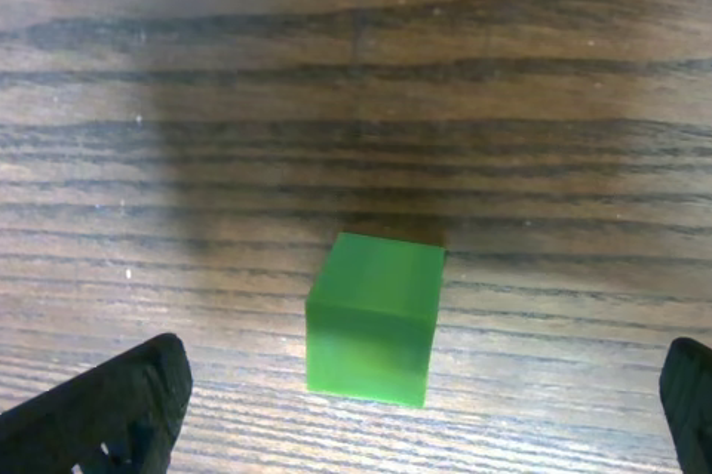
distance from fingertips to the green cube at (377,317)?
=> Approx. 1.6 cm.
